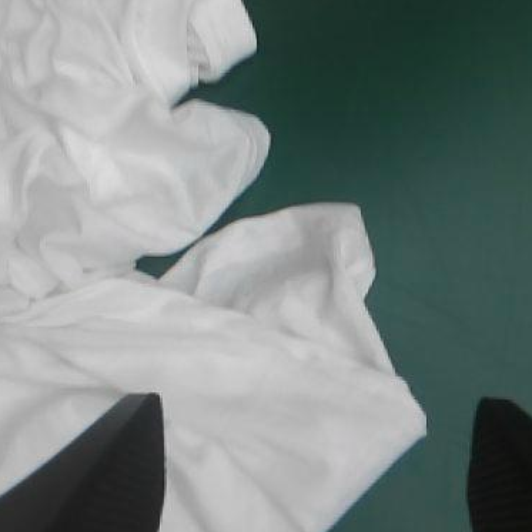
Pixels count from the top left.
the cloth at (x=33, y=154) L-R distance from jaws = 11.8 cm left
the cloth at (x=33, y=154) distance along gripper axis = 19.2 cm
